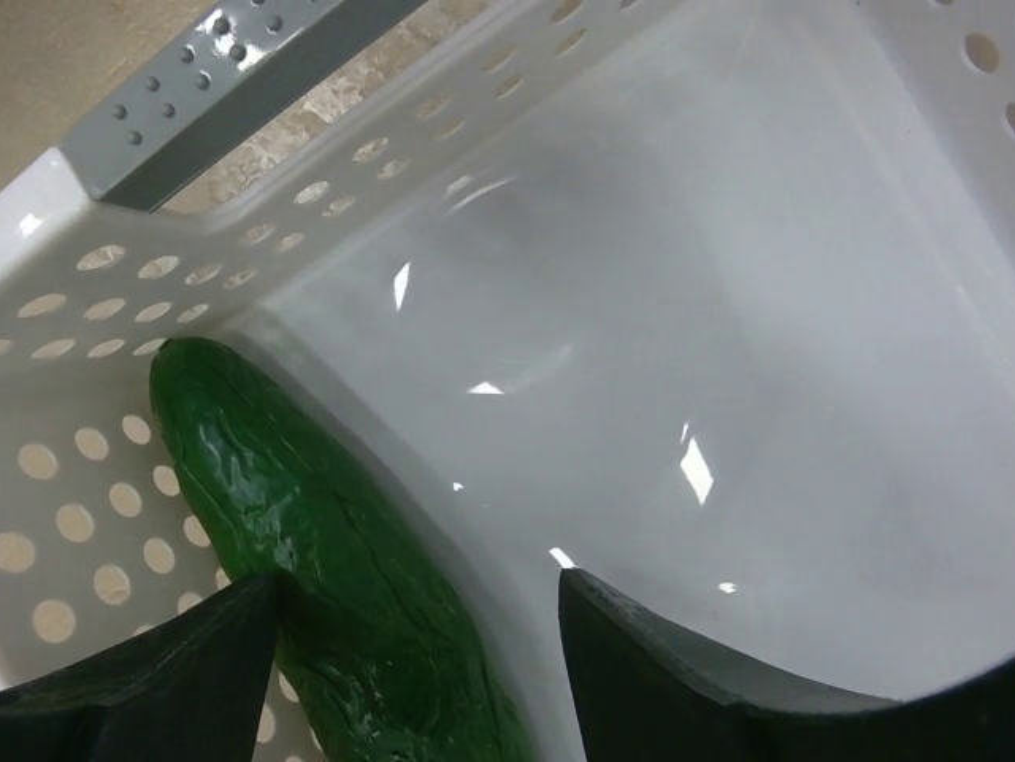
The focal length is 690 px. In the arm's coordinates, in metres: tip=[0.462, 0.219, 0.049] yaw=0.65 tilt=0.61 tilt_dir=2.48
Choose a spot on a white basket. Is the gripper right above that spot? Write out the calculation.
White basket: at (674, 313)
Going straight down, the gripper lands at: (438, 512)
Gap right in the image: about 0.057 m
Gap up in the image: about 0.051 m
Image right, in the arm's axes = (cos(yaw), sin(yaw)) = (cos(0.65), sin(0.65)) = (0.796, 0.605)
Image up, in the arm's axes = (-sin(yaw), cos(yaw)) = (-0.605, 0.796)
Move = gap right * image right + gap up * image up = 0.057 * (0.796, 0.605) + 0.051 * (-0.605, 0.796) = (0.015, 0.075) m
New position = tip + move = (0.462, 0.219) + (0.015, 0.075) = (0.477, 0.294) m
Distance to move = sqrt(0.015^2 + 0.075^2) = 0.076 m
Lined up (within 0.02 m)? 0.076 >= 0.02, so no
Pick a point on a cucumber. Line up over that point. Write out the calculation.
Cucumber: at (379, 654)
Going straight down, the gripper lands at: (438, 512)
Gap right in the image: about -0.007 m
Gap up in the image: about -0.020 m
Image right, in the arm's axes = (cos(yaw), sin(yaw)) = (cos(0.65), sin(0.65)) = (0.796, 0.605)
Image up, in the arm's axes = (-sin(yaw), cos(yaw)) = (-0.605, 0.796)
Move = gap right * image right + gap up * image up = -0.007 * (0.796, 0.605) + (-0.020) * (-0.605, 0.796) = (0.007, -0.020) m
New position = tip + move = (0.462, 0.219) + (0.007, -0.020) = (0.469, 0.199) m
Distance to move = sqrt(0.007^2 + (-0.020)^2) = 0.021 m
Lined up to begin with (within 0.02 m)? 0.021 >= 0.02, so no
